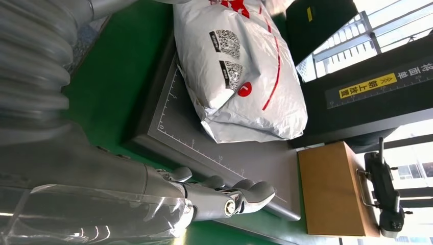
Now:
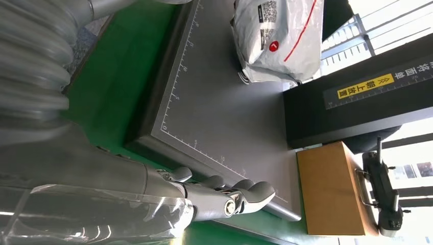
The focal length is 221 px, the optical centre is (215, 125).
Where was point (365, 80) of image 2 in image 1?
[368, 79]
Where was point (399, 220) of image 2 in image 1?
[400, 221]
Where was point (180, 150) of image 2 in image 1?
[177, 150]
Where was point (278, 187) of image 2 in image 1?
[278, 187]
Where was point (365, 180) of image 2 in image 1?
[367, 180]
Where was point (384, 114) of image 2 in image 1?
[386, 114]
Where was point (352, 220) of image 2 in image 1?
[353, 220]
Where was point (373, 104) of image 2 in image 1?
[375, 104]
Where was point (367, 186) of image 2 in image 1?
[369, 186]
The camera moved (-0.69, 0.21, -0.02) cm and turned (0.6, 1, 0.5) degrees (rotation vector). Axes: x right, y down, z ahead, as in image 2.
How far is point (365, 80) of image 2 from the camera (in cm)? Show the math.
In image 1: (368, 79)
Lens distortion: small
With the camera's turn undone = (368, 79) rotated by (-0.6, -1, -0.5) degrees = (362, 81)
Disparity in x = 362 - 365 = -3 px, too small to triangulate
Depth ≈ 42.2 cm
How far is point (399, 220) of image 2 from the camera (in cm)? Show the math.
In image 1: (400, 221)
Lens distortion: small
With the camera's turn undone = (400, 221) rotated by (-0.6, -1, -0.5) degrees = (395, 221)
Disparity in x = 395 - 399 = -4 px, too small to triangulate
Depth ≈ 45.8 cm
